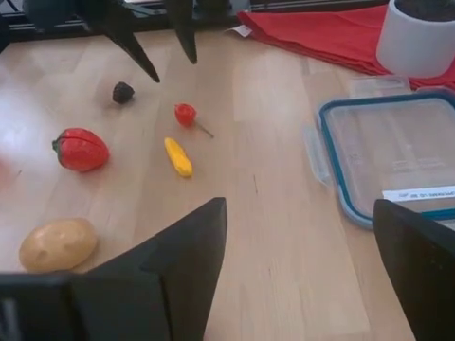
Which way to the blue-rimmed lid from the tool tip, left or right?
right
Along the approach vector, what's the offset from the TCP to the blue-rimmed lid?
approximately 0.206m
